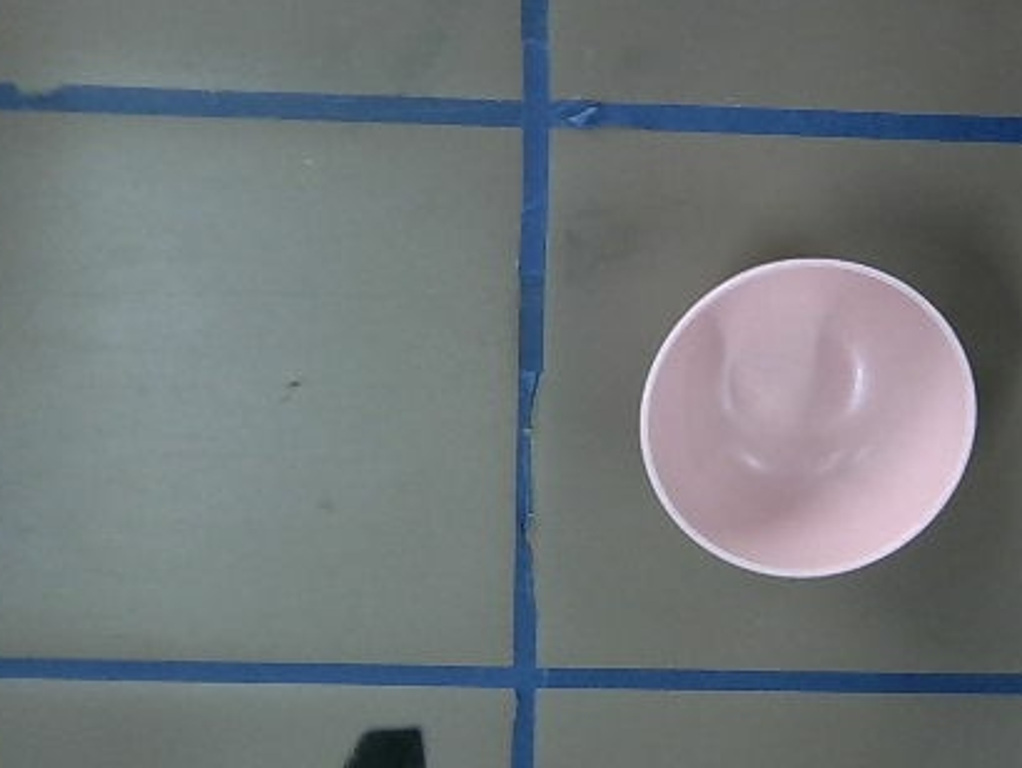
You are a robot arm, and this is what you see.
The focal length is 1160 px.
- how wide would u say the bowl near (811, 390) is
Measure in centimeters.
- I'd put it at 11.9 centimeters.
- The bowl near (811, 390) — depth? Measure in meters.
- The depth is 0.461 meters.
